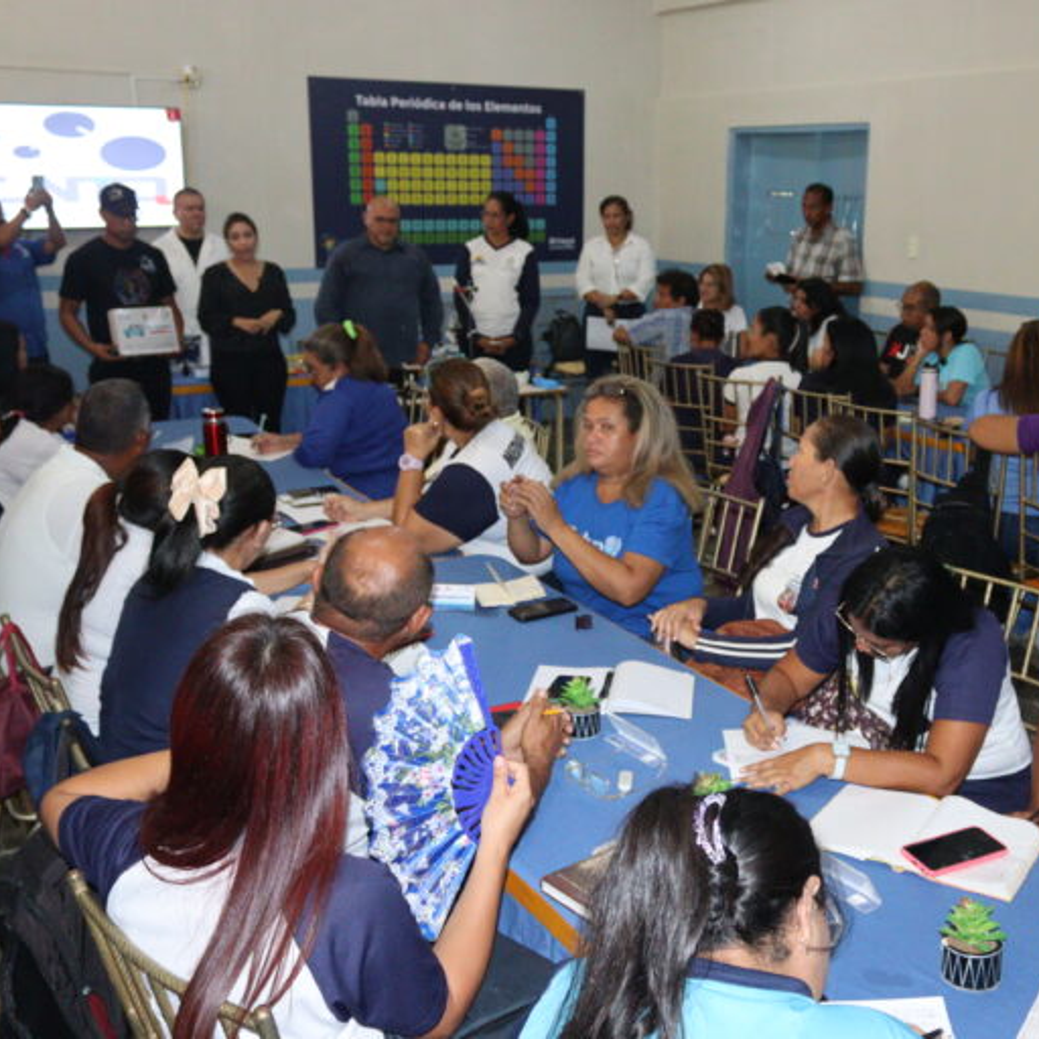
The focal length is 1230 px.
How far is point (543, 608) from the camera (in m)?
3.188
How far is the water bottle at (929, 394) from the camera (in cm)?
538.7
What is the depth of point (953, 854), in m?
2.035
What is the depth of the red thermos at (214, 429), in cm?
447.3
